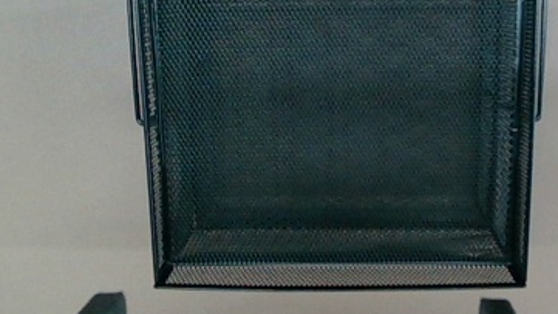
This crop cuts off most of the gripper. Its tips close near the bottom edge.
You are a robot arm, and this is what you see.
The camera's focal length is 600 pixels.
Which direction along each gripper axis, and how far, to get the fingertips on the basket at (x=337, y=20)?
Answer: 0.6 centimetres right; 8.0 centimetres up; 36.2 centimetres forward.
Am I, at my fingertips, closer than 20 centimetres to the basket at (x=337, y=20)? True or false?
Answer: False.
